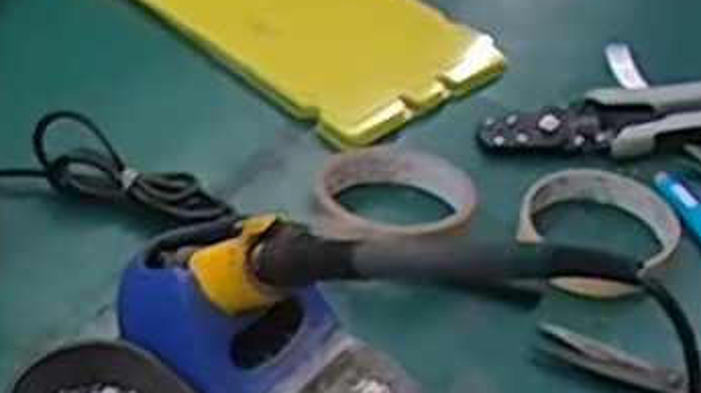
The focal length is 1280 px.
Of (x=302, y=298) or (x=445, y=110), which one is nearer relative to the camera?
(x=302, y=298)

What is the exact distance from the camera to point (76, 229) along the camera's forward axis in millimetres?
670

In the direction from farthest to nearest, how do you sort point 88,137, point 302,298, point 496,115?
point 496,115 > point 88,137 > point 302,298

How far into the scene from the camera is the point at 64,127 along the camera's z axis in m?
0.659

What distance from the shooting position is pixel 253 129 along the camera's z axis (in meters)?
0.720

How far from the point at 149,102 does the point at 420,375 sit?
9.94 inches

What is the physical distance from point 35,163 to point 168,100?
0.100 m

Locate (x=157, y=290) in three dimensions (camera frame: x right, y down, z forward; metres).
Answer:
(-0.083, 0.040, 0.555)

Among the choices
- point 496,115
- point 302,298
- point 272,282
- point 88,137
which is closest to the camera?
point 272,282

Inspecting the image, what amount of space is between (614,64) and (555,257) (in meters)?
0.363

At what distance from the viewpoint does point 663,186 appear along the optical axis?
2.317ft

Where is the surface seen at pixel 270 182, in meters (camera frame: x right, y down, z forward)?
(-0.044, -0.008, 0.694)

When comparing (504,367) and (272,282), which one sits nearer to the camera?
(272,282)

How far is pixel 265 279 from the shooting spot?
0.532m

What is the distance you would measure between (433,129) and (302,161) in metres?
0.084

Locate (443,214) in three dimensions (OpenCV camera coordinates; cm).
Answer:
(5.0, 1.0, 69.0)

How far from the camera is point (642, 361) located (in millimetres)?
608

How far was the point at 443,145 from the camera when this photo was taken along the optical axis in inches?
28.49

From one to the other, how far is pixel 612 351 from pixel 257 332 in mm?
171

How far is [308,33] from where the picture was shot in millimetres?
856

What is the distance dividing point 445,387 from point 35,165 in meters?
0.246

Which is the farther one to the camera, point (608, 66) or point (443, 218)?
point (608, 66)

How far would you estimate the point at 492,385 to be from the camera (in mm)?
602
